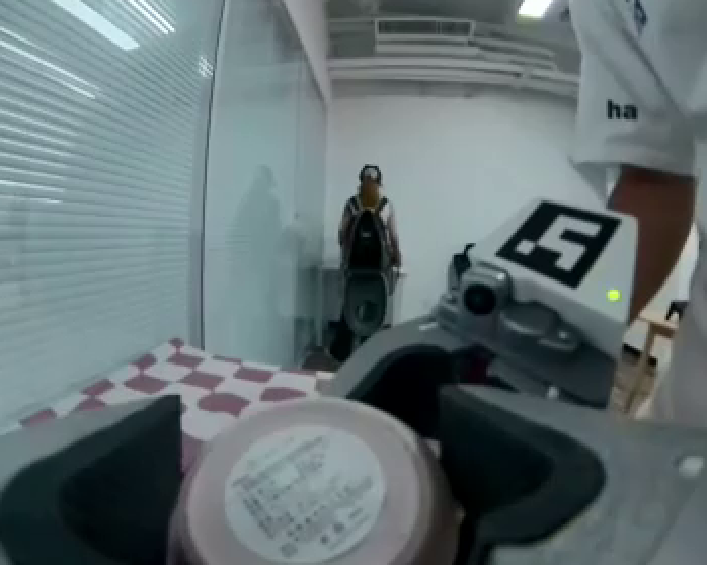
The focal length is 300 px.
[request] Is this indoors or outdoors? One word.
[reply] Indoors
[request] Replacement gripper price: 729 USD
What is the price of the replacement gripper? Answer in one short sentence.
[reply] The replacement gripper costs 729 USD.
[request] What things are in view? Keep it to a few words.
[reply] Gripper jaws, round labelled container, checkered cloth, black-and-white marker, people, blinds
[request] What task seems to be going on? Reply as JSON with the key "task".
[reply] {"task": "gripping a round container with a label on top"}
[request] What's the distance to the person near (369,237) from the camera position in meters? Leave out the unit.
[reply] 2.30
